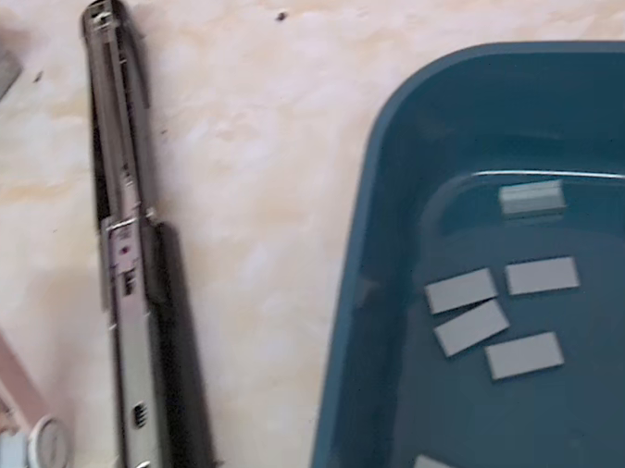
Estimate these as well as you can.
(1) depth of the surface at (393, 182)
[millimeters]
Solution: 237
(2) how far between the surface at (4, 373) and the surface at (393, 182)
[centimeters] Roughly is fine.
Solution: 16
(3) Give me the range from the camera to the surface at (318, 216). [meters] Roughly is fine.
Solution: 0.29
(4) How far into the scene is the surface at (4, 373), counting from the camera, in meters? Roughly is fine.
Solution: 0.24
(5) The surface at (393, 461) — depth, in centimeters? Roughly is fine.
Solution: 23
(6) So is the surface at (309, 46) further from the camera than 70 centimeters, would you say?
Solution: no
